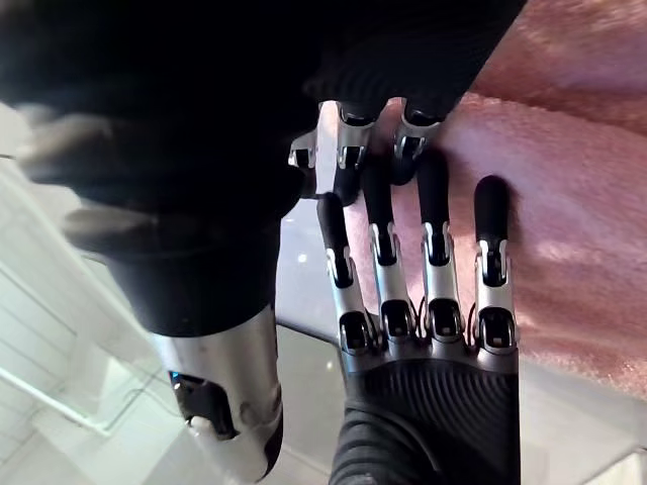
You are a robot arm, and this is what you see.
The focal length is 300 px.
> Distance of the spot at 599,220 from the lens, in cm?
The spot at 599,220 sits about 14.1 cm away.
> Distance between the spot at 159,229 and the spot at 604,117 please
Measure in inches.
Roughly 6.9 in in a straight line.
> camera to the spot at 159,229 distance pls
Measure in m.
It's roughly 0.058 m from the lens.
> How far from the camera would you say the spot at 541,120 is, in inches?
The camera is 5.3 in from the spot at 541,120.
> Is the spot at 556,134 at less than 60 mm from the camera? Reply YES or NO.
NO
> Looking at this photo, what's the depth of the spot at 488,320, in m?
The spot at 488,320 sits about 0.141 m away.
